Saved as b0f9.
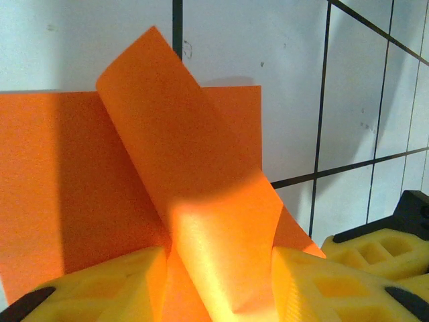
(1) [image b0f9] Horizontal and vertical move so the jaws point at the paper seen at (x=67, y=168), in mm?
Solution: 41 mm left; 39 mm up.
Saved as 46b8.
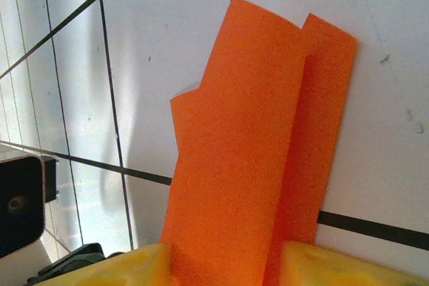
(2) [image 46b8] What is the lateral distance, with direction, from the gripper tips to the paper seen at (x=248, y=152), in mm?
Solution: 6 mm right.
